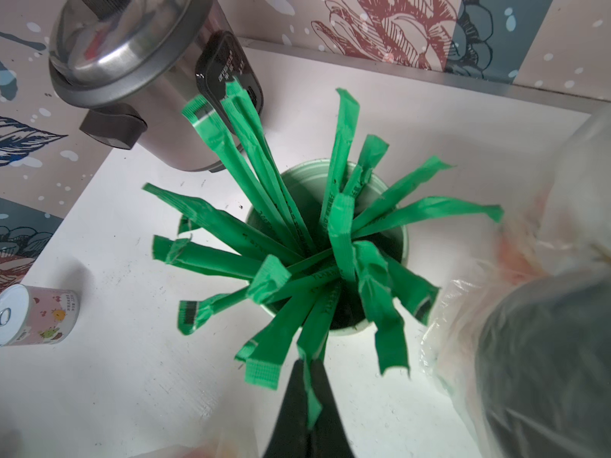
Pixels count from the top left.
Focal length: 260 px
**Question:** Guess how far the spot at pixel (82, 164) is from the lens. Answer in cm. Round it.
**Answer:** 53 cm.

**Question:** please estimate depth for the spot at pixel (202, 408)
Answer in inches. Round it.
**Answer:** 12 in.

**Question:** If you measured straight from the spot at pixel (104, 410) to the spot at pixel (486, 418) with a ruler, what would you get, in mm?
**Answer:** 430 mm.

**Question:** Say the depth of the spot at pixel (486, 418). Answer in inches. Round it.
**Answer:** 4 in.

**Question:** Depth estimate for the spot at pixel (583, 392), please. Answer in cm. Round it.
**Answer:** 7 cm.

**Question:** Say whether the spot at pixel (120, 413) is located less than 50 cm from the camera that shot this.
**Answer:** Yes.

